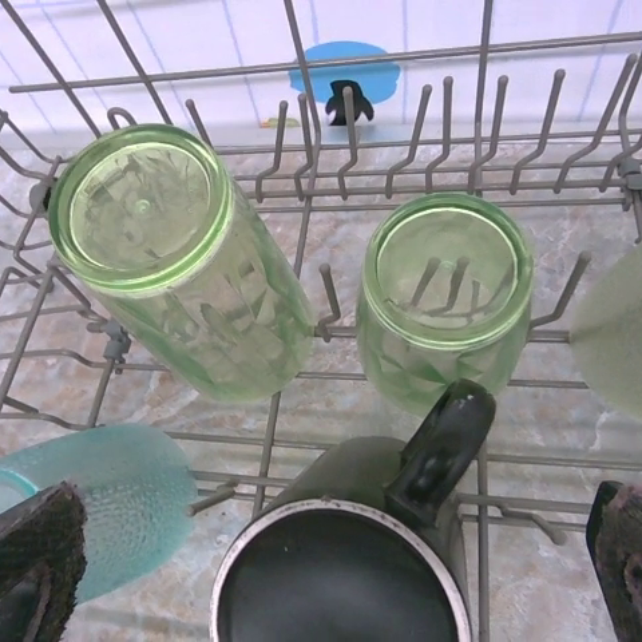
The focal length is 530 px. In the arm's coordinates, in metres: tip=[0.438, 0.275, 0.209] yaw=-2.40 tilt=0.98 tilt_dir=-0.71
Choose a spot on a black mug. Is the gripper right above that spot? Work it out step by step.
Black mug: pixel (357, 562)
Going straight down, the gripper lands at: (376, 553)
Offset right in the image ≈ -0.006 m
Offset up in the image ≈ -0.002 m
Image right, in the arm's axes = (cos(yaw), sin(yaw)) = (cos(-2.40), sin(-2.40)) = (-0.737, -0.675)
Image up, in the arm's axes = (-sin(yaw), cos(yaw)) = (0.675, -0.737)
Move = offset right × image right + offset up × image up = -0.006 × (-0.737, -0.675) + (-0.002) × (0.675, -0.737) = (0.003, 0.006) m
Target = tip + move = (0.438, 0.275) + (0.003, 0.006) = (0.441, 0.281) m
Length of the move = √(0.003² + 0.006²) = 0.007 m
Lined up (within 0.02 m)? 0.007 < 0.02, so yes
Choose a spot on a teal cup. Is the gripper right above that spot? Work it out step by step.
Teal cup: pixel (134, 498)
Going straight down, the gripper lands at: (376, 553)
Offset right in the image ≈ -0.103 m
Offset up in the image ≈ 0.027 m
Image right, in the arm's axes = (cos(yaw), sin(yaw)) = (cos(-2.40), sin(-2.40)) = (-0.737, -0.675)
Image up, in the arm's axes = (-sin(yaw), cos(yaw)) = (0.675, -0.737)
Move = offset right × image right + offset up × image up = -0.103 × (-0.737, -0.675) + 0.027 × (0.675, -0.737) = (0.094, 0.050) m
Target = tip + move = (0.438, 0.275) + (0.094, 0.050) = (0.532, 0.325) m
Length of the move = √(0.094² + 0.050²) = 0.106 m
Lined up (within 0.02 m)? 0.106 ≥ 0.02, so no
